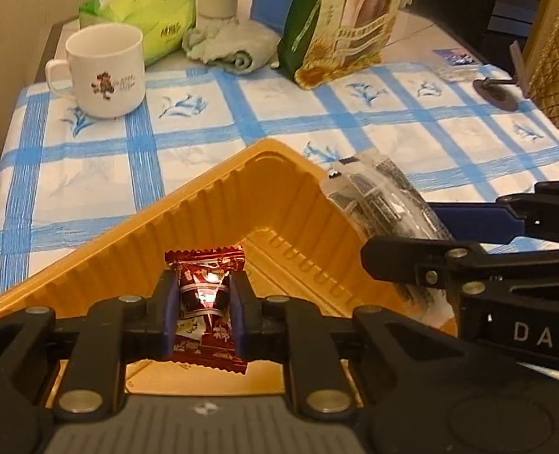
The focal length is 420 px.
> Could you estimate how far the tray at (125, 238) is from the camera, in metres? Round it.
About 0.25 metres
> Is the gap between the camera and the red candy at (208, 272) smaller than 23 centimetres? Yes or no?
Yes
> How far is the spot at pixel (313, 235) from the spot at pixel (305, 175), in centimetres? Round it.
About 5 centimetres
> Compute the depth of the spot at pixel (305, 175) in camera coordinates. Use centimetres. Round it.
About 32 centimetres
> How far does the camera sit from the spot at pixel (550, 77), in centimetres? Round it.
About 87 centimetres
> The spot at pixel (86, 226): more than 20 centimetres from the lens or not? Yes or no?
Yes
